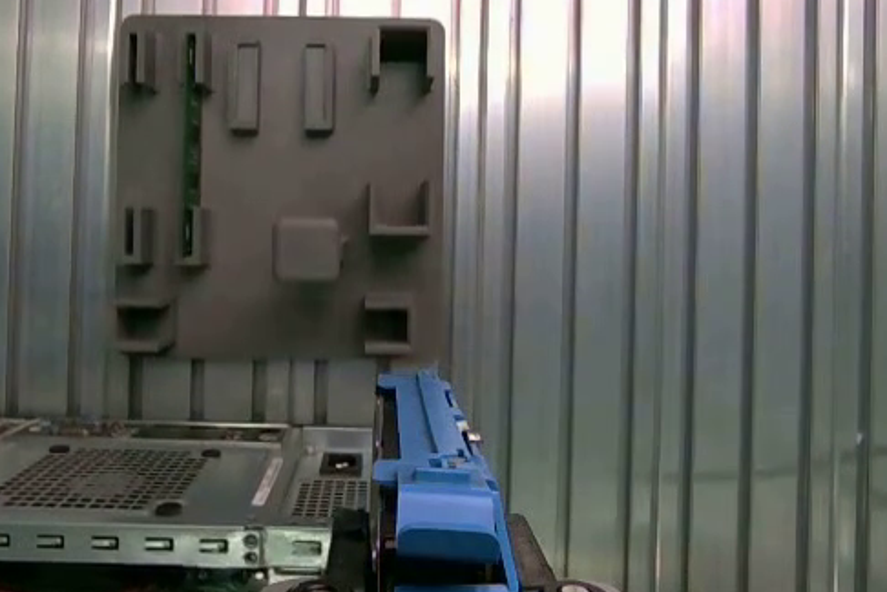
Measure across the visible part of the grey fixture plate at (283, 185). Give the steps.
True span ≈ 21.6 cm
Edge pixels: (278, 17), (278, 359)
Apparent span = 359 − 17 = 342 px
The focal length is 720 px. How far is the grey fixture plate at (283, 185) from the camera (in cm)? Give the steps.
Distance from the camera = focal length × true span / apparent span = 720 × 21.6 / 342 = 45.5 cm
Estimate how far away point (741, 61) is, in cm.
47.5
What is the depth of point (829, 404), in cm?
47.4
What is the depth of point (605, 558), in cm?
46.9
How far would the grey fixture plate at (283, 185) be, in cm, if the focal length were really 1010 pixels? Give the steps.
Distance from the camera = focal length × true span / apparent span = 1010 × 21.6 / 342 = 63.8 cm
